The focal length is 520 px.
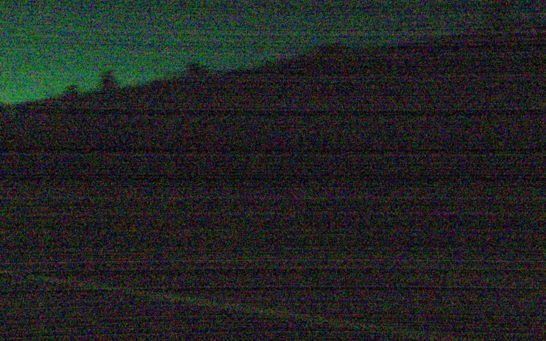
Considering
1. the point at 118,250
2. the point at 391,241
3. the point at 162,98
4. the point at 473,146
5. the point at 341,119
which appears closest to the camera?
the point at 391,241

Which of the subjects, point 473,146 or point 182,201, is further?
point 182,201

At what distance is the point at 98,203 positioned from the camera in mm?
23308

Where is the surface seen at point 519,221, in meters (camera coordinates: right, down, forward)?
(5.94, 1.16, 11.93)

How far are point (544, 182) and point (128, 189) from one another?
17.2m

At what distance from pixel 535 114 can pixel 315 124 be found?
8993mm

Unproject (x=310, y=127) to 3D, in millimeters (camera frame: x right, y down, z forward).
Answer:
(1571, -1716, 21657)

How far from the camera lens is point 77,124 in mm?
37916

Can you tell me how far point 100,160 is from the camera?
27403 millimetres

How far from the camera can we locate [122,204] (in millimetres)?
22043

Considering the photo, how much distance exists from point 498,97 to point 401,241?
9.17 metres

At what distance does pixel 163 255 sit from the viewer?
12.5 meters

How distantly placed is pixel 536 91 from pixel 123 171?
18.6 meters

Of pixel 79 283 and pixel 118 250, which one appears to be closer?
pixel 79 283

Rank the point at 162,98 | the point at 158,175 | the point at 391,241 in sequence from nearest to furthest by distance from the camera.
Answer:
the point at 391,241
the point at 158,175
the point at 162,98

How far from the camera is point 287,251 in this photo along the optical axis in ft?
42.8

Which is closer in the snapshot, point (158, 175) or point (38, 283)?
point (38, 283)

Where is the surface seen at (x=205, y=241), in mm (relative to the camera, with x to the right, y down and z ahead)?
(-1642, 1703, 13185)

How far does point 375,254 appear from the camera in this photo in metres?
10.5

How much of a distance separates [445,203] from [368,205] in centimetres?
229

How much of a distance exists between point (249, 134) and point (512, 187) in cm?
1307

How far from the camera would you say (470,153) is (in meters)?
16.0

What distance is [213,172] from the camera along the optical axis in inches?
854
